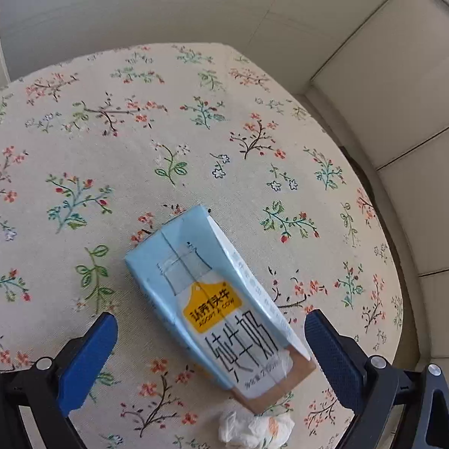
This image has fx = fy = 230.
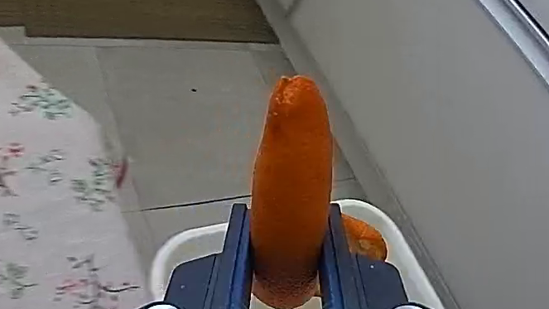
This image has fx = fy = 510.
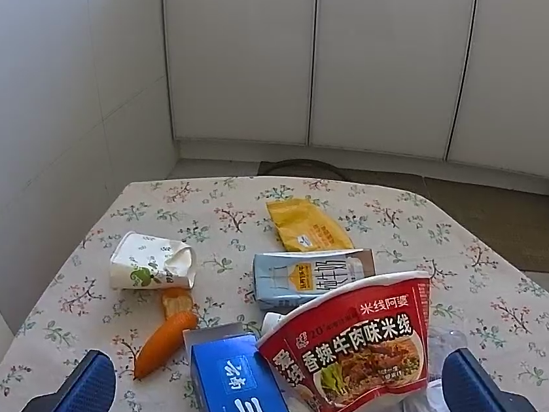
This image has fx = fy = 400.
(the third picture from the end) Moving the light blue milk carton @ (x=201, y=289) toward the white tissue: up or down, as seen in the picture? Down.
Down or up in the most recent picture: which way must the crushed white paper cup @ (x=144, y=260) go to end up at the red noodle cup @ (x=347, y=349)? Down.
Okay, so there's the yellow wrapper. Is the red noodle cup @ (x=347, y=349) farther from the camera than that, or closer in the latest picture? Closer.
